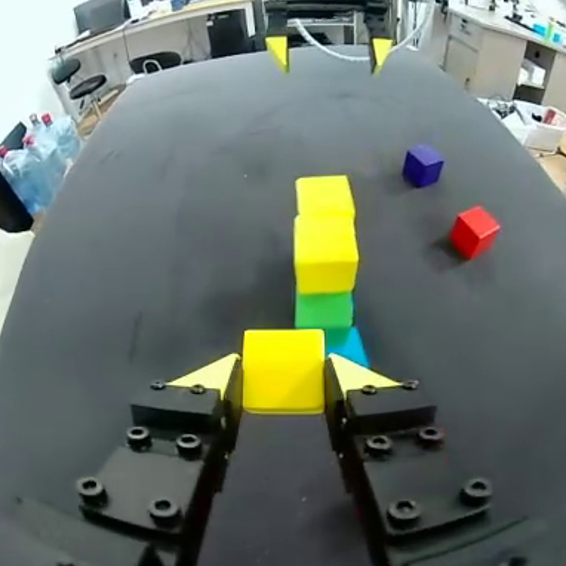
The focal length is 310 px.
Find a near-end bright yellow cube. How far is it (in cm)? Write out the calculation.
Location: (322, 196)
Edges: (297, 198), (352, 195)
Apparent size = √((352 - 297)² + (198 - 195)²) = 55 px
Actual size ≈ 3.1 cm
Distance = focal length · actual size / apparent size = 310 · 3.1 / 55 = 17.5 cm
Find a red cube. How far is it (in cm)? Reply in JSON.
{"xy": [473, 230], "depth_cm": 22.3}
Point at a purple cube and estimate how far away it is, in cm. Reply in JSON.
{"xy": [424, 163], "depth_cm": 27.9}
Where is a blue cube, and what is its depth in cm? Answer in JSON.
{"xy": [345, 344], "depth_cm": 17.6}
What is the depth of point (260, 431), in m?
0.173
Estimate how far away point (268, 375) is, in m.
0.101
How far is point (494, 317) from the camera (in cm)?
20.3
